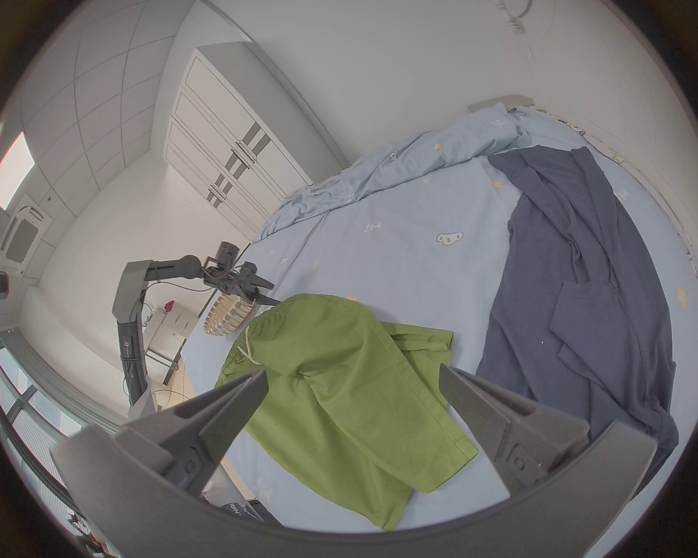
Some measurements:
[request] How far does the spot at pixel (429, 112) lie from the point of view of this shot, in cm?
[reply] 103.2
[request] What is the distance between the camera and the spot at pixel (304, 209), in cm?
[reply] 92.7
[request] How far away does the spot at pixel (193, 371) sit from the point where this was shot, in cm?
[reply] 62.2
